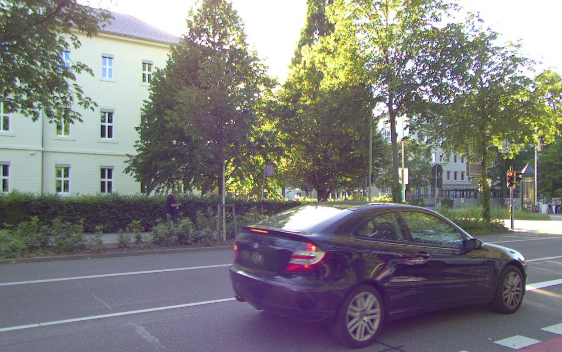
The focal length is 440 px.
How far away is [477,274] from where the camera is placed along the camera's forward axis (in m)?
5.57

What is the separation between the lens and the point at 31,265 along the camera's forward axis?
9256mm

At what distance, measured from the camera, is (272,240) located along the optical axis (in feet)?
13.1

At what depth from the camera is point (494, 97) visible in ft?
69.7

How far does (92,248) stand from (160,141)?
11.2 m

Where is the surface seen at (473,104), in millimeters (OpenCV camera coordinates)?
(9386, -3317, 22350)

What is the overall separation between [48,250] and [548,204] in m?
55.9

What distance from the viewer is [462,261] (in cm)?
540

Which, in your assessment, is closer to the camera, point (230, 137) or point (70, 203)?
point (230, 137)

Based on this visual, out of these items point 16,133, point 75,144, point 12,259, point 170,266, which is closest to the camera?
point 170,266

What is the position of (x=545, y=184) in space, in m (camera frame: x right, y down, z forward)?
(33.08, 1.04, 57.62)

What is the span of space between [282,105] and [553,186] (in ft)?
151

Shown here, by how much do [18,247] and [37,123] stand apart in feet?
69.3

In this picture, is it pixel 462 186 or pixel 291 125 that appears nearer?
pixel 291 125

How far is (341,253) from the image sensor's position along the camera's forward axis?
4.44 m

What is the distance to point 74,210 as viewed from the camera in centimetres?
1686

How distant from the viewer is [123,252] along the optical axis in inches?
463

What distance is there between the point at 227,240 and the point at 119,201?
48.3 ft

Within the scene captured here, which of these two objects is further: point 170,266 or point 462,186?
point 462,186

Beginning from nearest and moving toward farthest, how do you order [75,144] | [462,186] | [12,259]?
[12,259] < [75,144] < [462,186]

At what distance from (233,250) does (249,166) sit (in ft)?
67.8

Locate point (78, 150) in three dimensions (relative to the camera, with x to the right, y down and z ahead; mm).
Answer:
(-14668, -1739, 30693)

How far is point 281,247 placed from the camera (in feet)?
13.1
